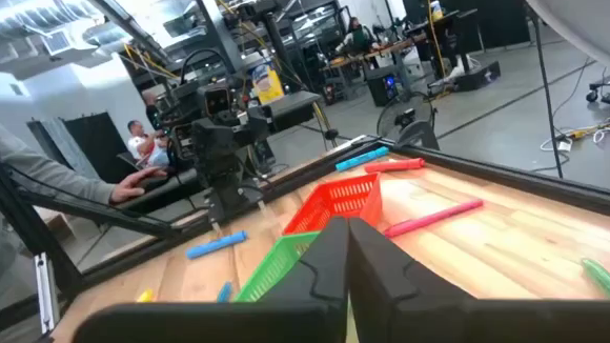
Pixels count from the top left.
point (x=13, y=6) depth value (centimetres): 384.9
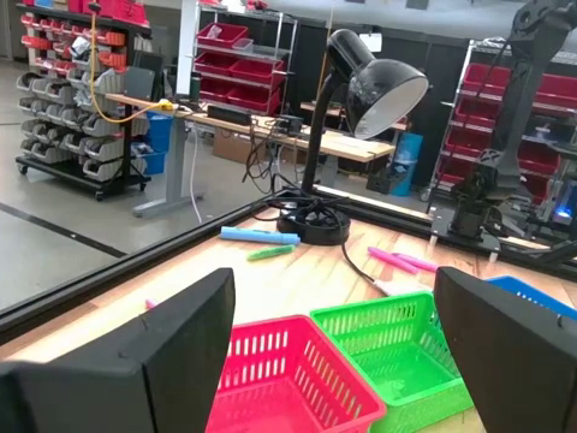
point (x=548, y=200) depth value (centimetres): 398.7
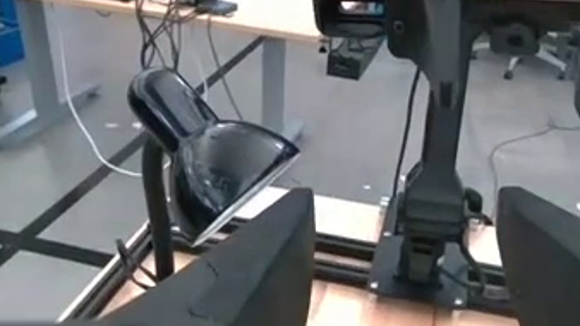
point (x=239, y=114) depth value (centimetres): 303.7
